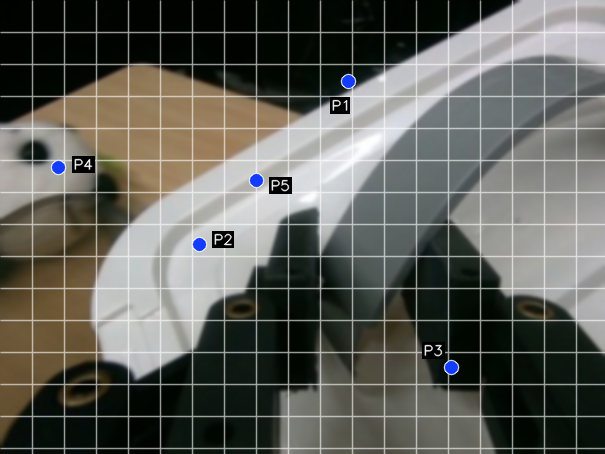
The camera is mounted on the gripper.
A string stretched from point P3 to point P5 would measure 0.093 m.
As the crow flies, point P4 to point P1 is 1.604 m.
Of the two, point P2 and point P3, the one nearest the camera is point P3.
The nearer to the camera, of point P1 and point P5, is point P5.
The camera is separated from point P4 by 0.343 m.
